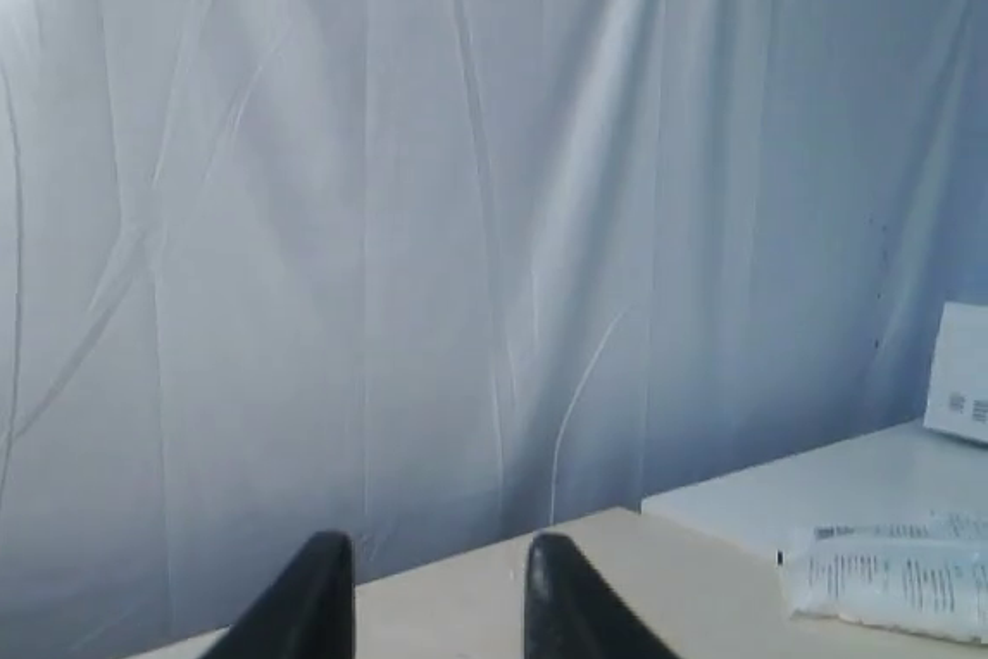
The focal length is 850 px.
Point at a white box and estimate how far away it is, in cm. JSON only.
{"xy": [964, 373], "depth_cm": 135.2}
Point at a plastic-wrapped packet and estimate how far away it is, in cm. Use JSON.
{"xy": [894, 578], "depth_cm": 84.0}
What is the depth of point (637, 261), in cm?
120.2
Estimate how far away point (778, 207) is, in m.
1.346
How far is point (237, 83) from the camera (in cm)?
85.9
